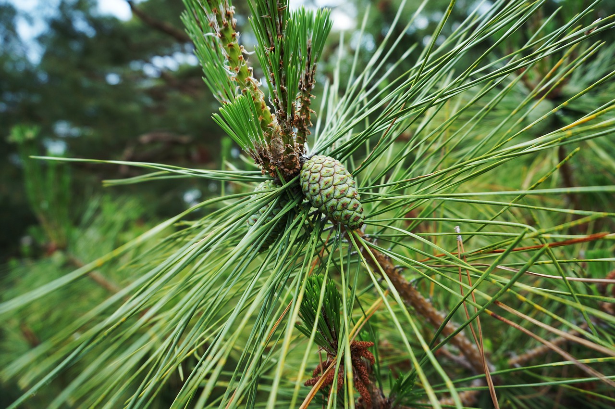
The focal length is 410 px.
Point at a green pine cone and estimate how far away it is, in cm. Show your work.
Pixel: (332, 190)
Opposite edges: (308, 159), (360, 226)
Apparent span = sqrt((360 - 308)^2 + (226 - 159)^2) = 85 px
Actual span ≈ 4.8 cm
Depth = focal length * actual span / apparent span = 410 * 4.8 / 85 = 23.2 cm
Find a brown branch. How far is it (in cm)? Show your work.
Pixel: (421, 304)
Opposite edges: (353, 231), (483, 372)
Apparent span = sqrt((483 - 353)^2 + (372 - 231)^2) = 192 px
Actual span ≈ 13.4 cm
Depth = focal length * actual span / apparent span = 410 * 13.4 / 192 = 28.6 cm
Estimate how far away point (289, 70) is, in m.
0.23
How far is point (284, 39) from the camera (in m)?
0.22
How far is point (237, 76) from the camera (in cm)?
23.9
